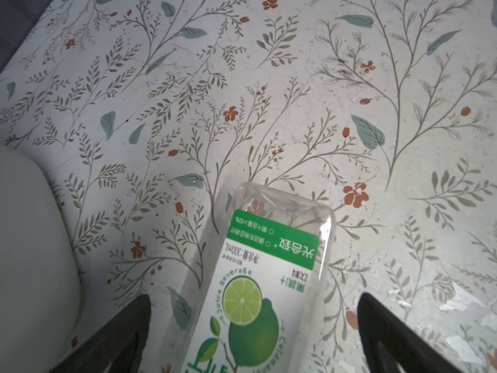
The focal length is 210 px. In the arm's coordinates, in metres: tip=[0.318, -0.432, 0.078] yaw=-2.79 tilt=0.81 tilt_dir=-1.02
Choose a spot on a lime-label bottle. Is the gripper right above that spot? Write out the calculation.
Lime-label bottle: pixel (264, 258)
Spot straight below the gripper: (259, 299)
Offset right in the image ≈ 0.003 m
Offset up in the image ≈ 0.020 m
Image right, in the arm's axes = (cos(yaw), sin(yaw)) = (cos(-2.79), sin(-2.79)) = (-0.939, -0.344)
Image up, in the arm's axes = (-sin(yaw), cos(yaw)) = (0.344, -0.939)
Move = offset right · image right + offset up · image up = 0.003 · (-0.939, -0.344) + 0.020 · (0.344, -0.939) = (0.004, -0.020) m
New position = tip + move = (0.318, -0.432) + (0.004, -0.020) = (0.322, -0.452) m
Distance to move = √(0.004² + (-0.020)²) = 0.02040 m
Lined up (within 0.02 m)? 0.02040 ≥ 0.02, so no
